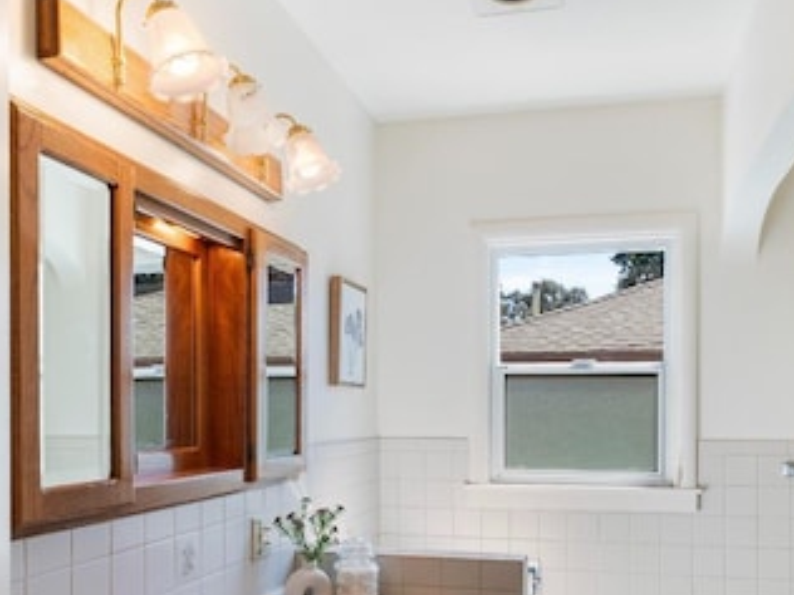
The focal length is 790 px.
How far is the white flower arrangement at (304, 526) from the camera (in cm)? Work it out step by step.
Endpoints: (271, 523), (340, 523)
Real span: about 19.7 cm
Span in pixels = 340 - 271 = 69 px
Distance from the camera = focal length * real span / span in pixels = 790 * 19.7 / 69 = 225.6 cm
